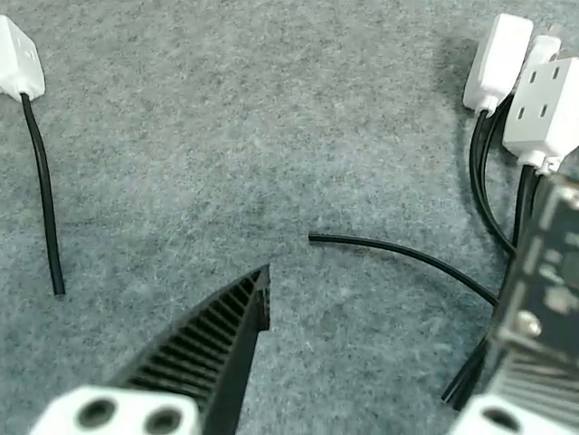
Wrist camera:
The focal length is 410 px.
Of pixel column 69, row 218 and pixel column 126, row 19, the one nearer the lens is pixel column 69, row 218.
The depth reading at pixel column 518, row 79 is 22.5 cm.
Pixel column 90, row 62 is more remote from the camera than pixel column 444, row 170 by 4.3 cm.
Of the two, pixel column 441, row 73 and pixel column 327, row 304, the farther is pixel column 441, row 73.
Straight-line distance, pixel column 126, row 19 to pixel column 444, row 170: 23.5 cm.
